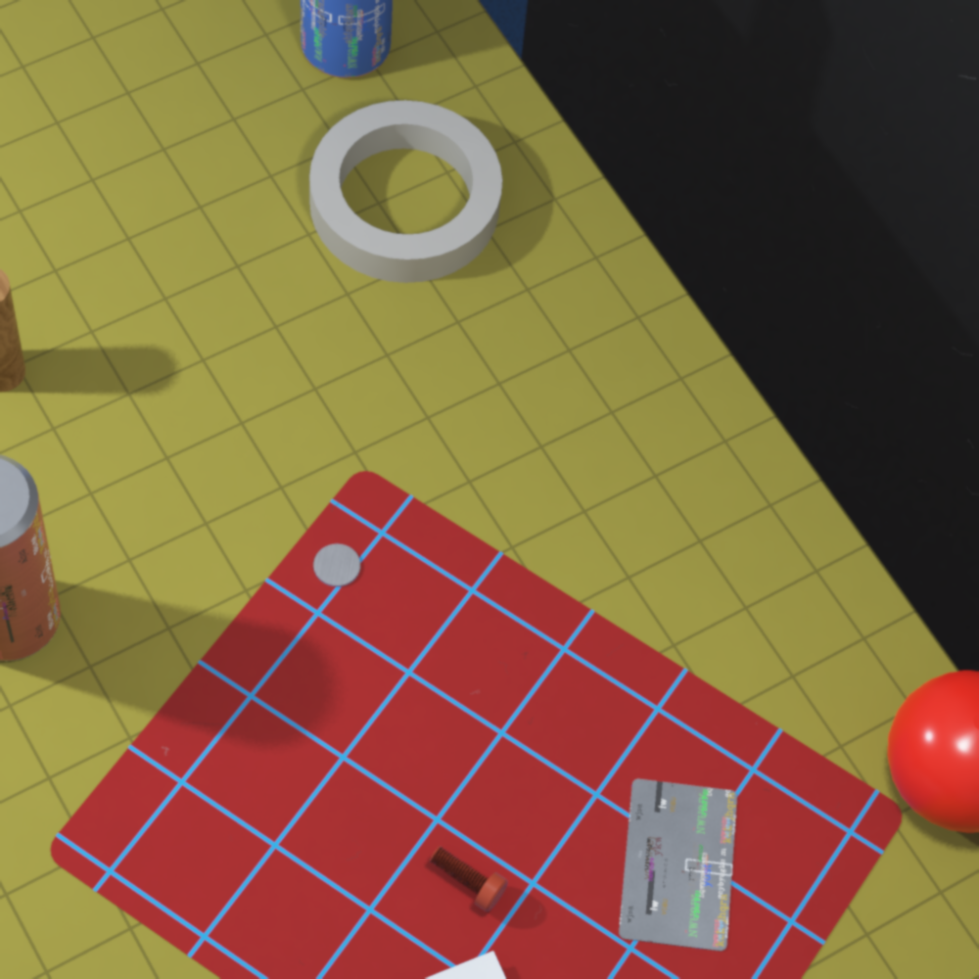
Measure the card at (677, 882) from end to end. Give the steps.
Physical size ≈ 8.5 cm
Edge pixels: (672, 944), (686, 785)
Size in pixels = √((686 − 672)² + (944 − 785)²) = 160 px
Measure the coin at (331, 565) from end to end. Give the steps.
Physical size ≈ 2.4 cm
Edge pixels: (313, 565), (359, 565)
Size in pixels = 359 − 313 = 46 px
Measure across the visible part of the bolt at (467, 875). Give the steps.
Physical size ≈ 4.1 cm
Edge pixels: (434, 854), (500, 897)
Size in pixels = √((500 − 434)² + (897 − 854)²) = 79 px
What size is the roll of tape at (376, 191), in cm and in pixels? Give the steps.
Physical size ≈ 10.8 cm
Edge pixels: (309, 191), (500, 191)
Size in pixels = 500 − 309 = 191 px
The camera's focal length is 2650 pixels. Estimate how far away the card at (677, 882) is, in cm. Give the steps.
Distance from the camera = focal length × physical size ÷ size in pixels = 2650 × 8.5 ÷ 160 = 140.8 cm
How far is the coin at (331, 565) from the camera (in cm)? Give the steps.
Distance from the camera = focal length × physical size ÷ size in pixels = 2650 × 2.4 ÷ 46 = 138.3 cm
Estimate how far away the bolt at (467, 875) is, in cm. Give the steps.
Distance from the camera = focal length × physical size ÷ size in pixels = 2650 × 4.1 ÷ 79 = 137.5 cm
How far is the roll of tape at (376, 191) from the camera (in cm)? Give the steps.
Distance from the camera = focal length × physical size ÷ size in pixels = 2650 × 10.8 ÷ 191 = 149.8 cm
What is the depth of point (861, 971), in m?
1.320
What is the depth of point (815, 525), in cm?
143.9
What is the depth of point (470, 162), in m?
1.510
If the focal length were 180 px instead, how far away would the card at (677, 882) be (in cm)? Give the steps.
Distance from the camera = focal length × physical size ÷ size in pixels = 180 × 8.5 ÷ 160 = 9.6 cm
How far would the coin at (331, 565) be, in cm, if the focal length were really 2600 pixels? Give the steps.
Distance from the camera = focal length × physical size ÷ size in pixels = 2600 × 2.4 ÷ 46 = 135.7 cm
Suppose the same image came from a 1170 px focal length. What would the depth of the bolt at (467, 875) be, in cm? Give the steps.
Distance from the camera = focal length × physical size ÷ size in pixels = 1170 × 4.1 ÷ 79 = 60.7 cm
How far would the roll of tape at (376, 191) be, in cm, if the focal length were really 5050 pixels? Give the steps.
Distance from the camera = focal length × physical size ÷ size in pixels = 5050 × 10.8 ÷ 191 = 285.5 cm
